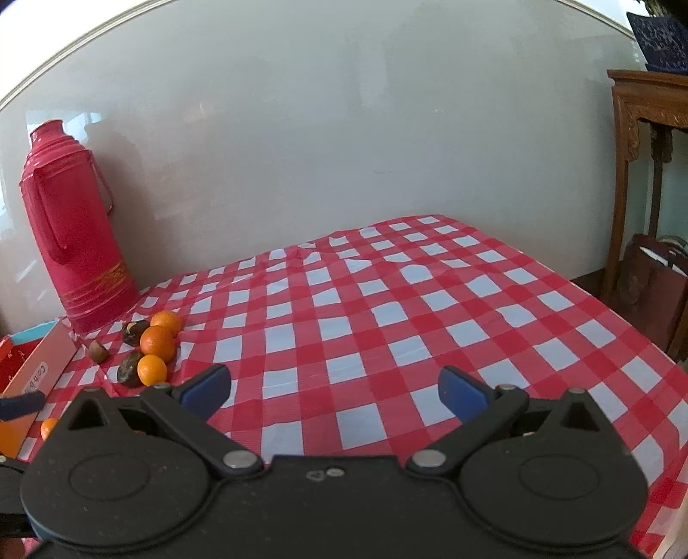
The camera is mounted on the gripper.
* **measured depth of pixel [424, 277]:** 363 millimetres
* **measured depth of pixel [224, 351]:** 309 millimetres
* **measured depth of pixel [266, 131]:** 480 millimetres
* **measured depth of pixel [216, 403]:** 111 millimetres
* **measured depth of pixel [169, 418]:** 68 millimetres
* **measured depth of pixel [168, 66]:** 395 millimetres
